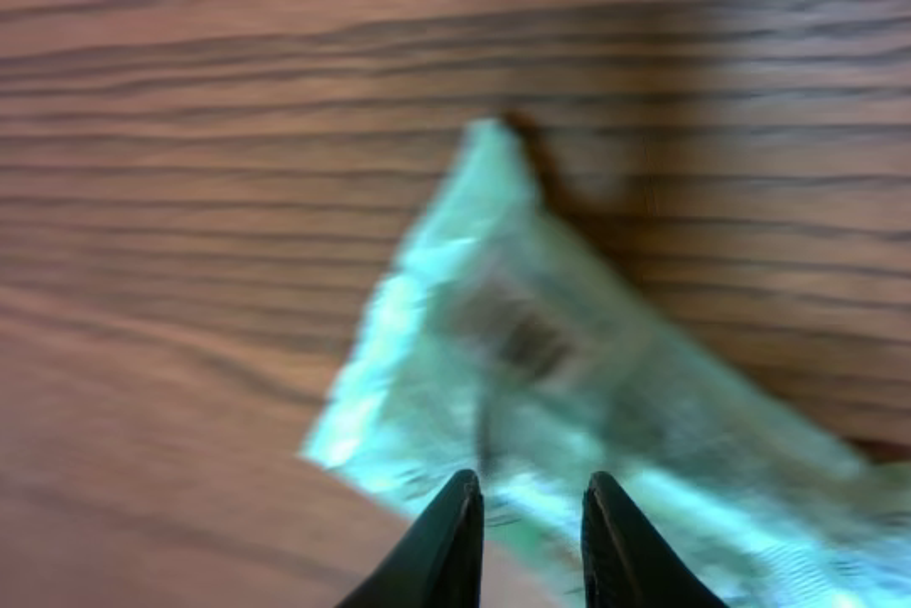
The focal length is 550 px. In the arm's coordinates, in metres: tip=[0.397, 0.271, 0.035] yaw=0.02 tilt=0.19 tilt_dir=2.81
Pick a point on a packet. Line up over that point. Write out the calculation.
Packet: at (522, 379)
Where the gripper would land: (551, 420)
Offset right in the image ≈ -0.007 m
Offset up in the image ≈ 0.009 m
Image right, in the arm's axes = (cos(yaw), sin(yaw)) = (cos(0.02), sin(0.02)) = (1.000, 0.020)
Image up, in the arm's axes = (-sin(yaw), cos(yaw)) = (-0.020, 1.000)
Move = offset right · image right + offset up · image up = -0.007 · (1.000, 0.020) + 0.009 · (-0.020, 1.000) = (-0.007, 0.009) m
New position = tip + move = (0.397, 0.271) + (-0.007, 0.009) = (0.390, 0.280) m
Length of the move = √((-0.007)² + 0.009²) = 0.011 m
Already lined up (within 0.02 m)? 0.011 < 0.02, so yes
